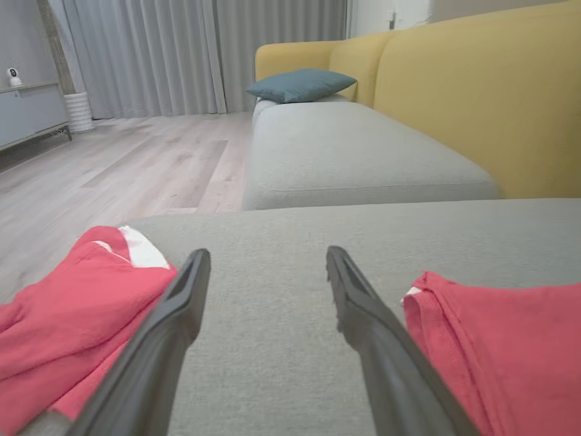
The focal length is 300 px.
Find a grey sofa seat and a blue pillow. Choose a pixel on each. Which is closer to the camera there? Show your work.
Grey sofa seat: pixel (338, 156), depth ≈ 70.0 cm
Blue pillow: pixel (303, 85), depth ≈ 158.5 cm
Comparison: 70.0 < 158.5
Answer: grey sofa seat
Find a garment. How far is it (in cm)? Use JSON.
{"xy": [47, 340], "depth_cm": 21.1}
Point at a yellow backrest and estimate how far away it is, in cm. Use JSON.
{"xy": [521, 83], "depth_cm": 60.1}
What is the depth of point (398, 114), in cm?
121.3
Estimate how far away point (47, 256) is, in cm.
104.6
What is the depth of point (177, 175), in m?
1.717
